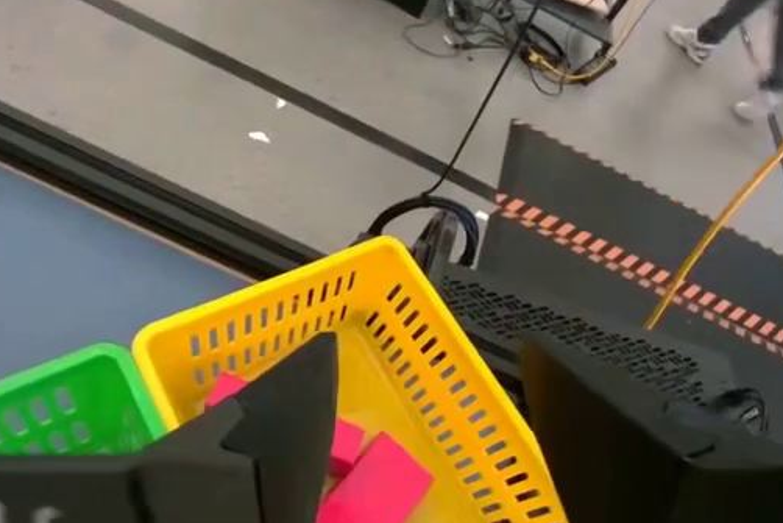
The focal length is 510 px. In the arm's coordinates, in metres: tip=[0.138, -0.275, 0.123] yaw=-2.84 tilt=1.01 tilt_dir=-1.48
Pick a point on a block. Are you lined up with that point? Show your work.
Block: pixel (367, 509)
Spot straight below the gripper: (311, 481)
Offset right in the picture: about 0.019 m
Offset up in the picture: about -0.012 m
Picture right, in the arm's axes = (cos(yaw), sin(yaw)) = (cos(-2.84), sin(-2.84)) = (-0.955, -0.297)
Picture up, in the arm's axes = (-sin(yaw), cos(yaw)) = (0.297, -0.955)
Move = offset right * picture right + offset up * picture up = 0.019 * (-0.955, -0.297) + (-0.012) * (0.297, -0.955) = (-0.022, 0.006) m
Target = tip + move = (0.138, -0.275) + (-0.022, 0.006) = (0.116, -0.269) m
Distance to move = sqrt((-0.022)^2 + 0.006^2) = 0.023 m
Lined up (within 0.02 m)? 0.023 >= 0.02, so no
